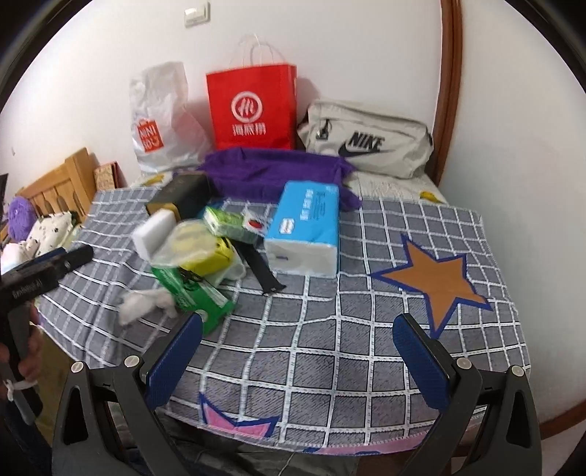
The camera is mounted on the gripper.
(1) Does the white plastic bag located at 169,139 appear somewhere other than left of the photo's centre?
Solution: no
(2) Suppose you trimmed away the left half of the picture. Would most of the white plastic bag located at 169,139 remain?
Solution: no
